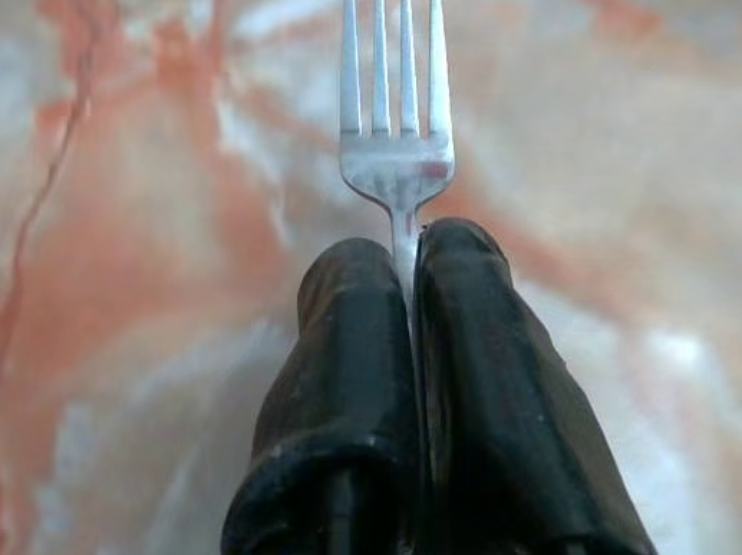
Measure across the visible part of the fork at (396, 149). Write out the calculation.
Physical size: about 2.5 cm
Edge pixels: (339, 149), (452, 149)
Size in the image = 452 - 339 = 113 px
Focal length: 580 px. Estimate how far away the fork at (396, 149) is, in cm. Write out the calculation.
Depth = focal length * physical size / size in the image = 580 * 2.5 / 113 = 12.8 cm
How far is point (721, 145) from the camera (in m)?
0.179
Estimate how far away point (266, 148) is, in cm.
17.4
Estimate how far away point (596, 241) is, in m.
0.150
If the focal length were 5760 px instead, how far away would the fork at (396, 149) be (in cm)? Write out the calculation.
Depth = focal length * physical size / size in the image = 5760 * 2.5 / 113 = 127.4 cm
